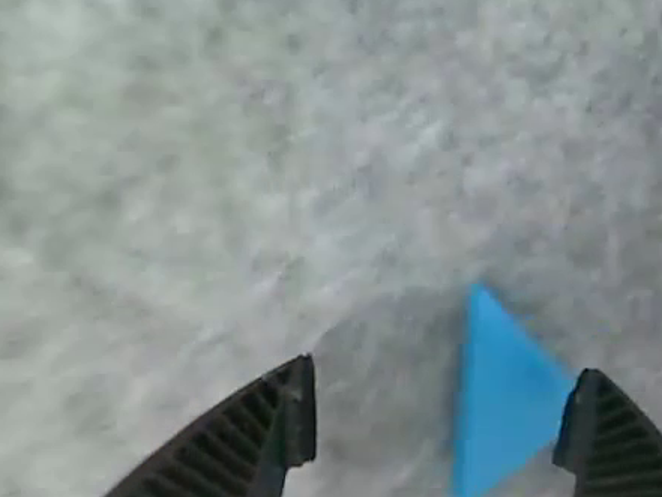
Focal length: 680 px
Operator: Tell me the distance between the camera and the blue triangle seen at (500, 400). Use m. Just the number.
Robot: 0.13
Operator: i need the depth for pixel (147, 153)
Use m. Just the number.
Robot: 0.12
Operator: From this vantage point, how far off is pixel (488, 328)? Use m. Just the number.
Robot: 0.13
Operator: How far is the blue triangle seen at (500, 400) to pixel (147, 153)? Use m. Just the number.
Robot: 0.08
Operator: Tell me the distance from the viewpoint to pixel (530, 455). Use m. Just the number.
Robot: 0.13
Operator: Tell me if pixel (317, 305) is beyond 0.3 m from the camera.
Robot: No
